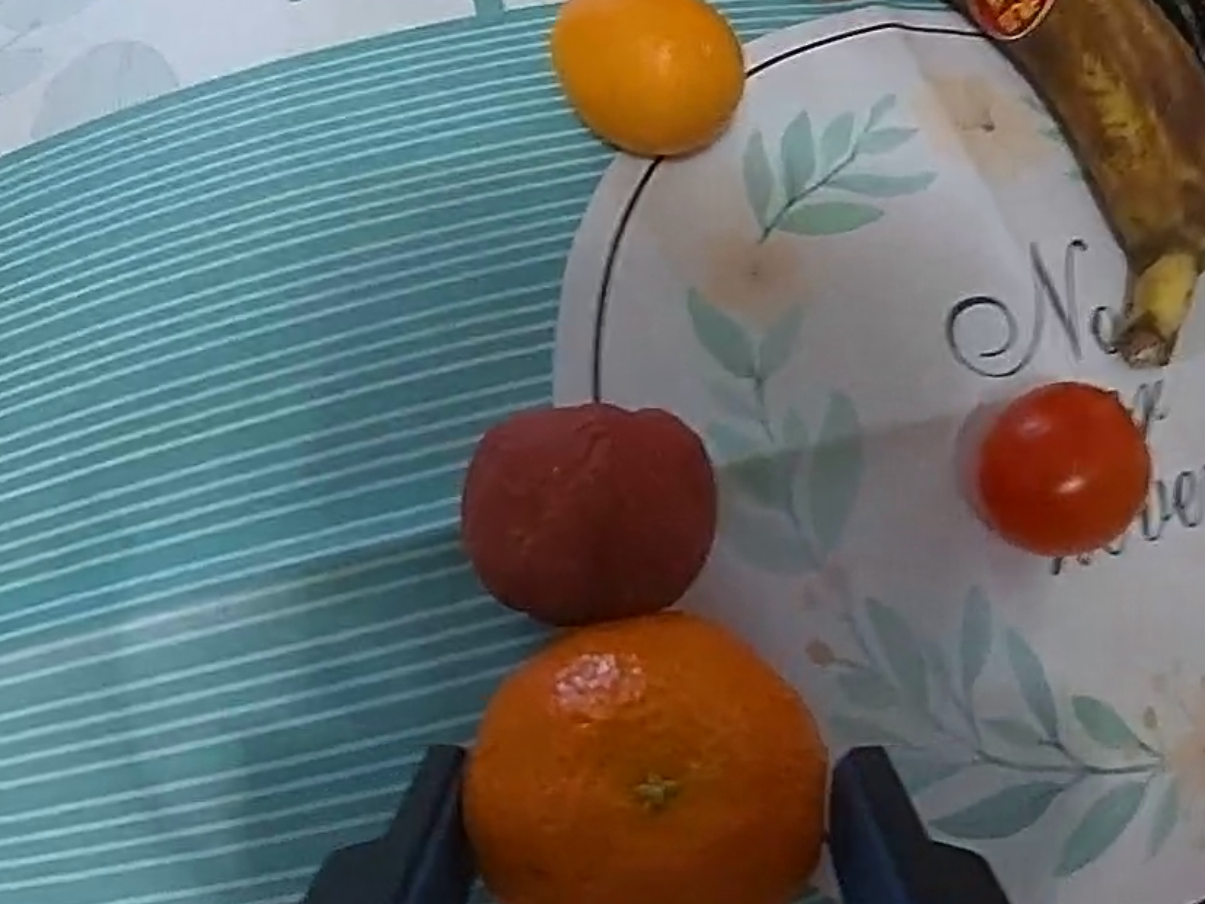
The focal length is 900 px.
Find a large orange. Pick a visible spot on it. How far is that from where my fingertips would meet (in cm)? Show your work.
Where the fingertips would meet: pixel (641, 778), depth: about 13.1 cm
Large orange: pixel (644, 796), depth: about 9.5 cm
Ahead = object depth - fingertip depth = 9.5 - 13.1 = -3.6 cm
Right of the fingertips: about 0.0 cm
Down from the fingertips: about -0.7 cm
Distance = sqrt(ahead^2 + right^2 + down^2) = sqrt((-3.6)^2 + 0.0^2 + (-0.7)^2) = 3.7 cm
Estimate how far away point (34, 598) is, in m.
0.126
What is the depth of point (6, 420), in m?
0.133
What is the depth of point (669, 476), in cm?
11.2
